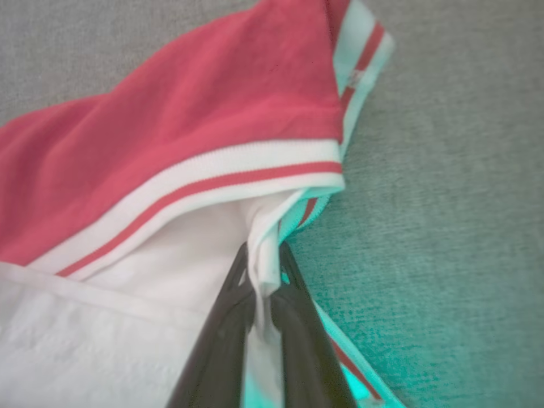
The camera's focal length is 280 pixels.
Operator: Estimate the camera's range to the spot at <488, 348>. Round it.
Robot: ~9 cm
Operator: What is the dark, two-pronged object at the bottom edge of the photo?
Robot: It appears to be the pair of fingers of a gripper.
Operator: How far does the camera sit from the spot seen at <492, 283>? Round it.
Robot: ~9 cm
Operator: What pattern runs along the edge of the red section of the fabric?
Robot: A white border with a thin red stripe runs along the edge.
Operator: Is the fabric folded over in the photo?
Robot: Yes, it is.
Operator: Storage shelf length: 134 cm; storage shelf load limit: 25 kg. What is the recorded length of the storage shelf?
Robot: The recorded length of the storage shelf is 134 cm.
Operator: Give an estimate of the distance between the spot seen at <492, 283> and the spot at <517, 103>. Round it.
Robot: ~6 cm
